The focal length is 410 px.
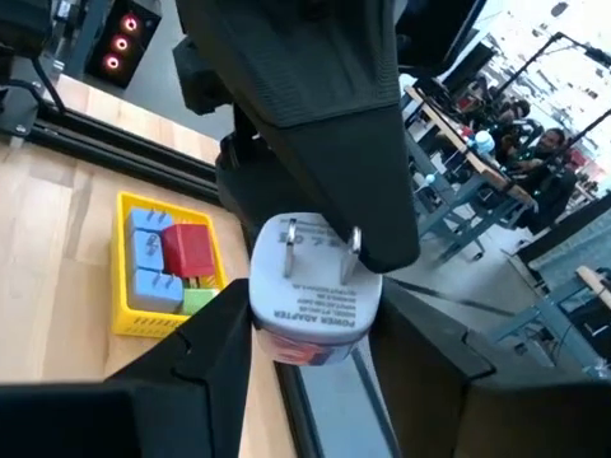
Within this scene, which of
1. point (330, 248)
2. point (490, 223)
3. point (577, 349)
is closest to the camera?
point (330, 248)

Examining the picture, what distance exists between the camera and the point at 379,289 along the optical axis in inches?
3.64

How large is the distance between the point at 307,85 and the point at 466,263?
166.99 inches

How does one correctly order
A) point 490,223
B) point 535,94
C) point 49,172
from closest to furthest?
point 49,172, point 490,223, point 535,94

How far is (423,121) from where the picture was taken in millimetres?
3719

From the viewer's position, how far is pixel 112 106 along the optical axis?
2.049ft

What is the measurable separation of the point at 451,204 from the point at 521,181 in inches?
27.88

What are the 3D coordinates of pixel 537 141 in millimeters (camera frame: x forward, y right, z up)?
(3626, 1964, 741)

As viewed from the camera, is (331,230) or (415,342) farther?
(331,230)

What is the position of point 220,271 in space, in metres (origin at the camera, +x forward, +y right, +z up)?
(0.442, -0.092, -0.046)

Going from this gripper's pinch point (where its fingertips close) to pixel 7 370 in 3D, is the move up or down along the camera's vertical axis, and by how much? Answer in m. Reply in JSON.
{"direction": "down", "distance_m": 0.091}

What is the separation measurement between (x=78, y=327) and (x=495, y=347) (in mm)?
377

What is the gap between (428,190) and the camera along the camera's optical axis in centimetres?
357.2

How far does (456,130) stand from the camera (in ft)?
11.055

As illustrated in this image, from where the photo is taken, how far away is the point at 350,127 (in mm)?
92

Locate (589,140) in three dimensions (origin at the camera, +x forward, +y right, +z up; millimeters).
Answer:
(4419, 2911, 910)

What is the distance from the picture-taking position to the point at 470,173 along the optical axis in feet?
11.101

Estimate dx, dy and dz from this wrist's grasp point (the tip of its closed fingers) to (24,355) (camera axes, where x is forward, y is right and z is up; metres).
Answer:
(0.203, -0.227, -0.084)

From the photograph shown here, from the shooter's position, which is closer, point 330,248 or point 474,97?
point 330,248

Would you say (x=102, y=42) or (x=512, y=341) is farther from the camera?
(x=512, y=341)

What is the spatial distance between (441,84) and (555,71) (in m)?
1.269

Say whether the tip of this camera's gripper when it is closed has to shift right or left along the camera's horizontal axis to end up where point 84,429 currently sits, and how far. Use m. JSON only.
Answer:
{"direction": "left", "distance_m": 0.021}

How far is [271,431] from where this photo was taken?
41.2 cm

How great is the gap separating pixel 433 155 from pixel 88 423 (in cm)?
384.1

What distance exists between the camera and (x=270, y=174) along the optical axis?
166mm

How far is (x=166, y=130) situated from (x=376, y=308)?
65.7 centimetres

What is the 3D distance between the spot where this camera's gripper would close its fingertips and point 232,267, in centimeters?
44.9
